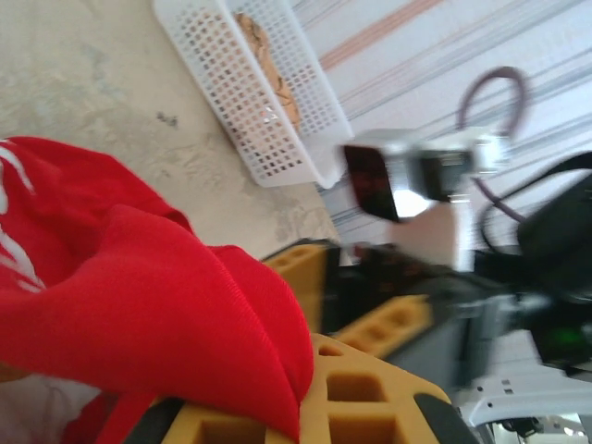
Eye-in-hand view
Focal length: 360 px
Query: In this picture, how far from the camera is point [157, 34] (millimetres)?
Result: approximately 448 mm
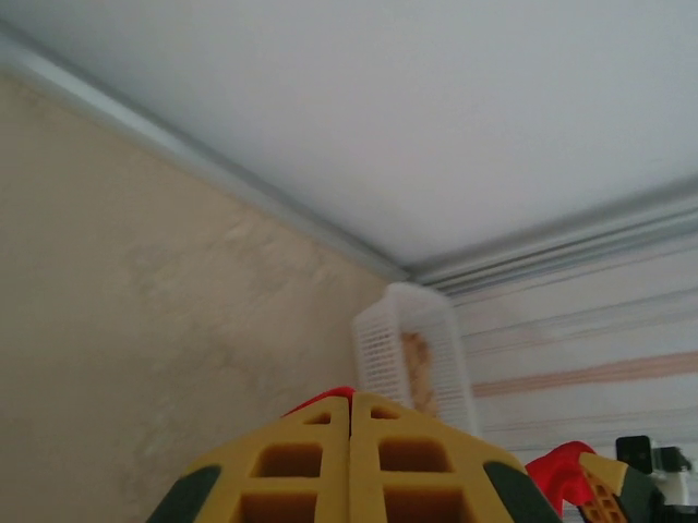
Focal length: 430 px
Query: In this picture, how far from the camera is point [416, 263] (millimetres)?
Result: approximately 1088 mm
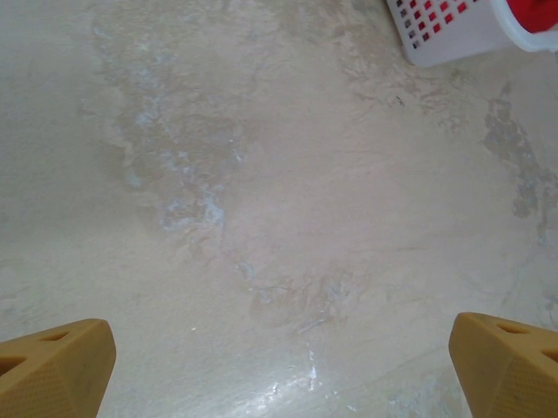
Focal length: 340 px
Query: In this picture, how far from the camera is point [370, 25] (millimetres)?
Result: approximately 322 mm
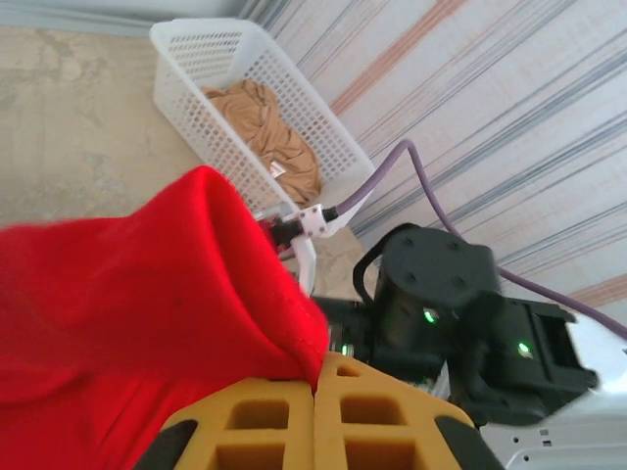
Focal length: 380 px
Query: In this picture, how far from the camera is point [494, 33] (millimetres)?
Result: approximately 577 mm
